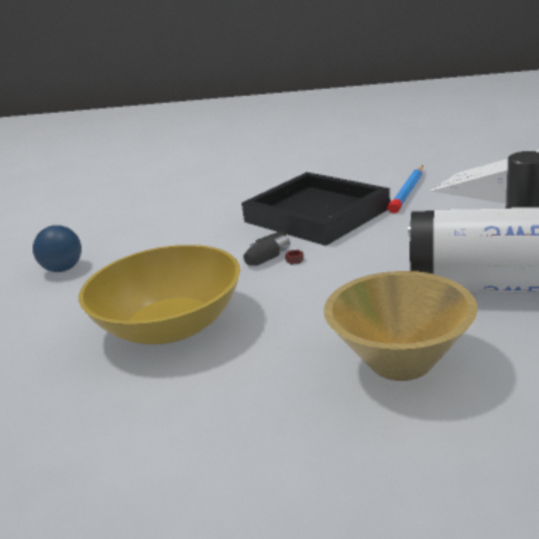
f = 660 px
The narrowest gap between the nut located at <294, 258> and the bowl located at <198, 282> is 6.2 centimeters.
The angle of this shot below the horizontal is 27°.
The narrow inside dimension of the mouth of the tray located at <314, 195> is 7.3 centimeters.
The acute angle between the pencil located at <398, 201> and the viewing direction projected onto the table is 28°.
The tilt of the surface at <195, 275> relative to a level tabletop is 51°.
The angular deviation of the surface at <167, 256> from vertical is 24°.
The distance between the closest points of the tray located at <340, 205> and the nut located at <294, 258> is 2.6 centimeters.
